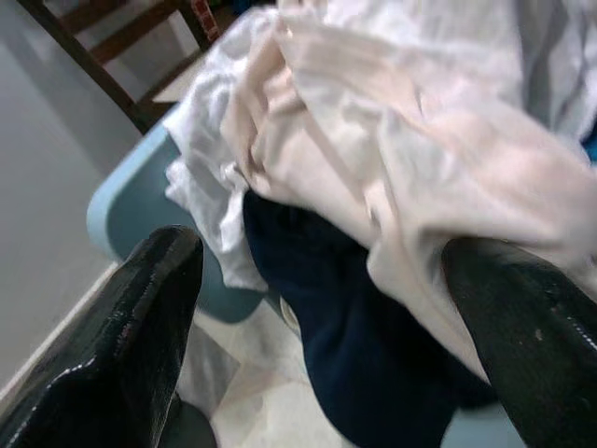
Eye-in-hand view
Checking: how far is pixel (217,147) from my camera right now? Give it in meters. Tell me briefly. About 0.288 meters from the camera.
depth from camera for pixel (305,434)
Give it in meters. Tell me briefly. Depth: 0.769 meters.
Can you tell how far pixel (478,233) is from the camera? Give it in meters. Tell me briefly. Close to 0.093 meters.
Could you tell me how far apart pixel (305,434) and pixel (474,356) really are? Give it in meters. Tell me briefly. Roughly 0.781 meters in a straight line.
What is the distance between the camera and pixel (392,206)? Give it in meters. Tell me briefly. Pixel (392,206) sits about 0.119 meters away.
